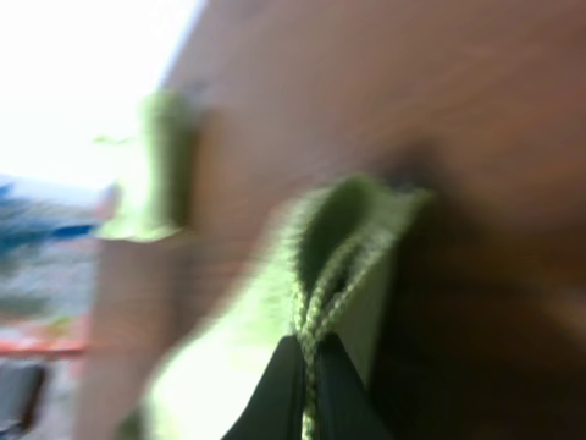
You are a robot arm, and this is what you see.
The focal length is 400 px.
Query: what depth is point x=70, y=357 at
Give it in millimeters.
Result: 1021 millimeters
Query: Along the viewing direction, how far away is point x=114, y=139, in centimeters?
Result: 41.1 centimeters
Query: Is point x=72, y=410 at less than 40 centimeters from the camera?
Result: no
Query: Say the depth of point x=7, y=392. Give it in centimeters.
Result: 24.7 centimeters
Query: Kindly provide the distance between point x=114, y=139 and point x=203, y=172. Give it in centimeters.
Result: 15.6 centimeters
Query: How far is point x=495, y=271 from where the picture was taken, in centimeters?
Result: 9.7 centimeters
